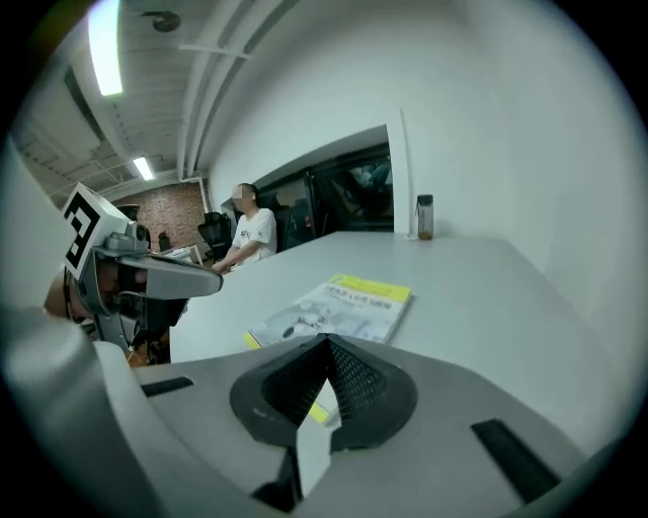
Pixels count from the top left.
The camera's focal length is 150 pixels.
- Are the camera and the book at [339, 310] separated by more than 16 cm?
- yes
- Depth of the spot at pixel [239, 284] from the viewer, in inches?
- 17.2 in
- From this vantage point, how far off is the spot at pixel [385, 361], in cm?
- 6.0 cm
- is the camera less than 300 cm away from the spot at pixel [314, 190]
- yes
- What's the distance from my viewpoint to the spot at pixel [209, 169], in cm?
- 274.2 cm
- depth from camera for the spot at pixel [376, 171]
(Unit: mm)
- 1043 mm
